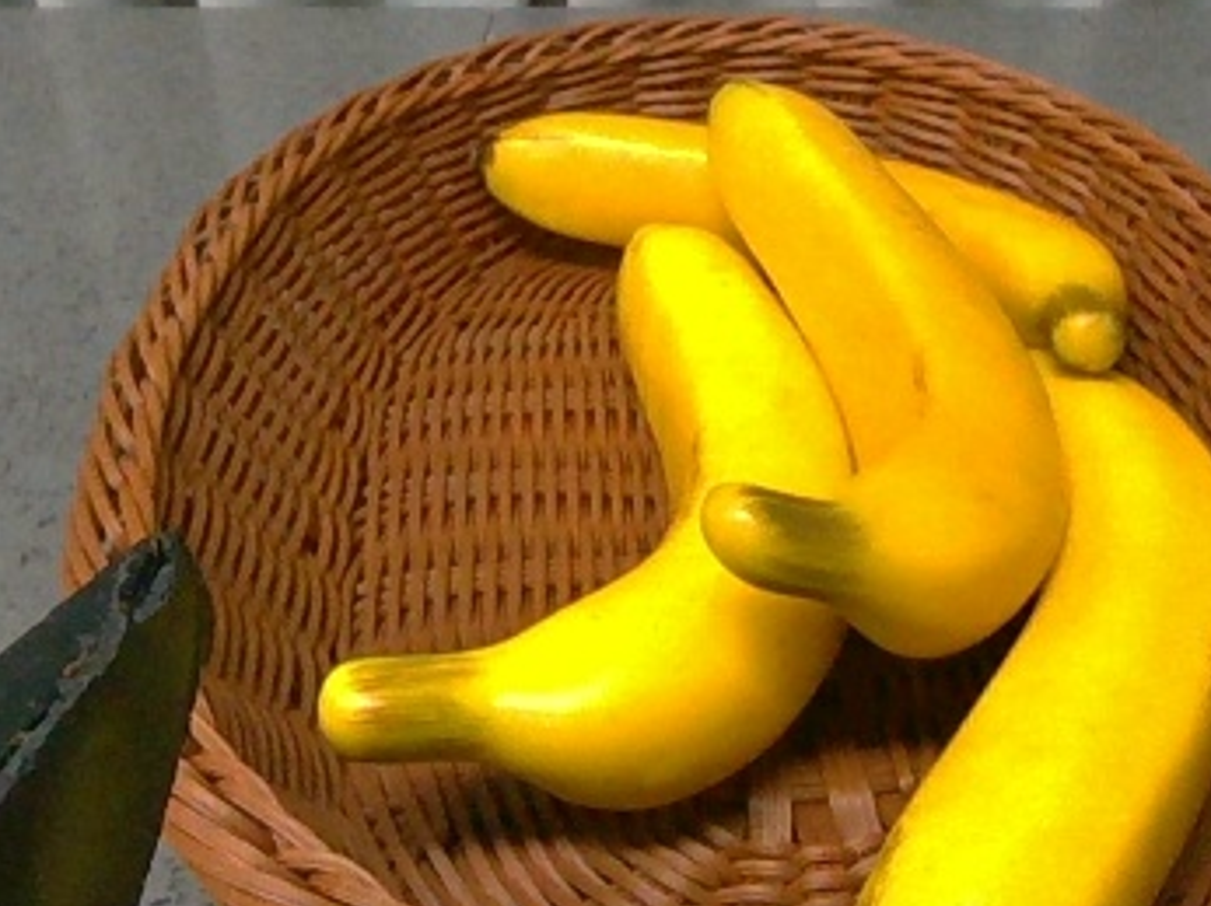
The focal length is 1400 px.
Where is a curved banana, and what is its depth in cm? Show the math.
Location: (1023, 862)
Opposite edges: (977, 705), (1204, 787)
Size in the image = √((1204 − 977)² + (787 − 705)²) = 241 px
True size ≈ 3.8 cm
Distance from the camera = focal length × true size / size in the image = 1400 × 3.8 / 241 = 22.1 cm
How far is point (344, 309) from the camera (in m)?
0.370
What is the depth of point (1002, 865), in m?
0.208
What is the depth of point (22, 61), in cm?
59.5
